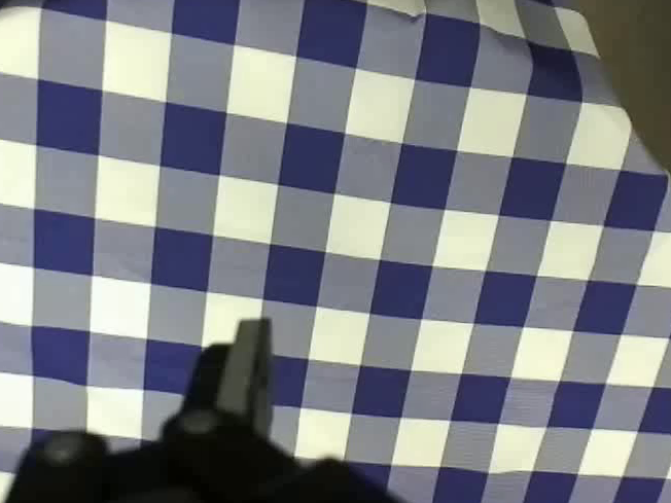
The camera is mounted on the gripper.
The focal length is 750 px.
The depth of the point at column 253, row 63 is forty-nine centimetres.
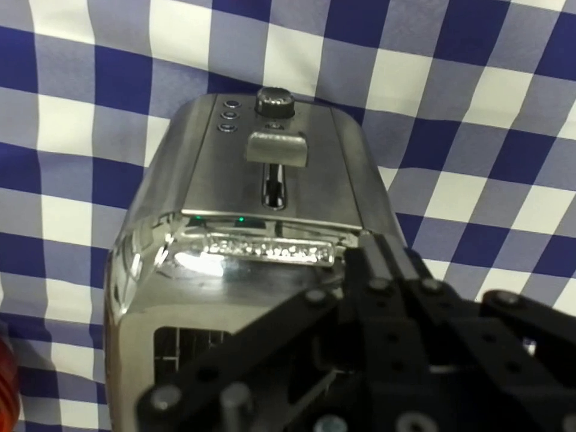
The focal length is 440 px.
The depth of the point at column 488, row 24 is thirty-one centimetres.
